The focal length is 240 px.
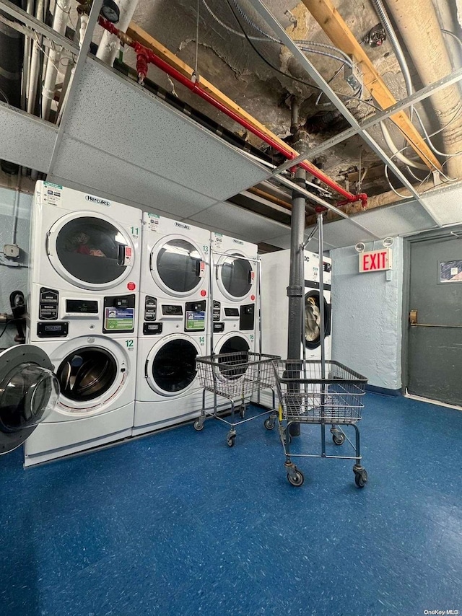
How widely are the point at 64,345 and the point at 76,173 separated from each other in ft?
5.24

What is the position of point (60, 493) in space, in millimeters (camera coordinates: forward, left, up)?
(1462, 1021, -1108)

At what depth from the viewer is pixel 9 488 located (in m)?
1.49

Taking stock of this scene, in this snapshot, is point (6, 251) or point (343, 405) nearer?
point (343, 405)

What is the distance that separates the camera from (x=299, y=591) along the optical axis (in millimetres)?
974

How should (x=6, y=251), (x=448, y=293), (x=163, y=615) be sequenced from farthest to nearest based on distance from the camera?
1. (x=448, y=293)
2. (x=6, y=251)
3. (x=163, y=615)

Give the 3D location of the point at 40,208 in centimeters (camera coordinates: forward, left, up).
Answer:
(164, 128, 67)

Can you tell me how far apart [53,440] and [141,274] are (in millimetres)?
1349

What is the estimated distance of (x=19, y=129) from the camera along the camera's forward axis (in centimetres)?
167

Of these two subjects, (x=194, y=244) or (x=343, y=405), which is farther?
(x=194, y=244)

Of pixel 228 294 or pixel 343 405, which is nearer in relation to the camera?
pixel 343 405

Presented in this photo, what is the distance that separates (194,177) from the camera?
2207 mm

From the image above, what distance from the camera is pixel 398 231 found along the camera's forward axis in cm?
338

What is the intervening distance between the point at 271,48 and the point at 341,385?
2250 millimetres

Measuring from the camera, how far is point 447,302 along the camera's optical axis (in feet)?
10.5

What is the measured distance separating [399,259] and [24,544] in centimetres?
451

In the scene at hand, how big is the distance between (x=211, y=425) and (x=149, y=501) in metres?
1.04

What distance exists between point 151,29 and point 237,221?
1.95 m

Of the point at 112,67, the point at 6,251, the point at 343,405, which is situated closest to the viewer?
the point at 112,67

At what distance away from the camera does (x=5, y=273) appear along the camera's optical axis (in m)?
2.37

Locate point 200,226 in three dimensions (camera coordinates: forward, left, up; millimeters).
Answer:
(3500, 439, 1173)

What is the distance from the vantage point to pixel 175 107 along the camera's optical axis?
1493 millimetres

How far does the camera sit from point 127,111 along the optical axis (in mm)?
1491
